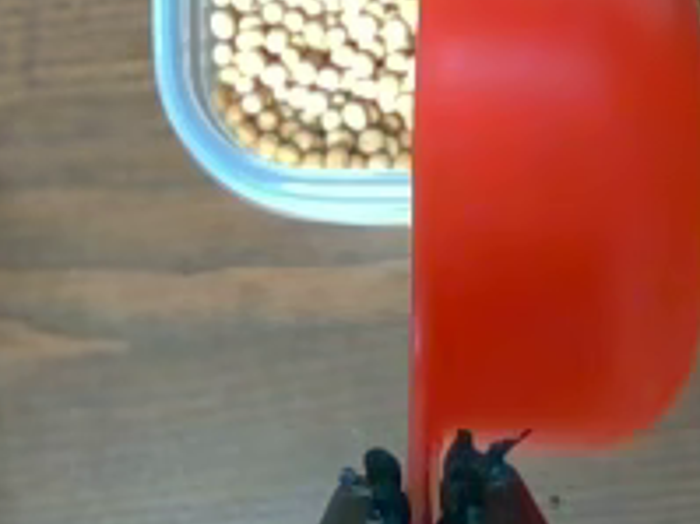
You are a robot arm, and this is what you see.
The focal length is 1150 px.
camera-to-spot at pixel 237,371 distance (cm): 33.7
distance from camera to the spot at pixel 624,455 (cm): 31.6
camera depth of the spot at pixel 145,374 (cm): 34.1
farther-by the spot at pixel 205,430 vs the spot at pixel 307,68 (cm): 5.2
camera-to-spot at pixel 335,47 distance (cm): 28.5
measured depth of the spot at pixel 121,476 (cm): 33.8
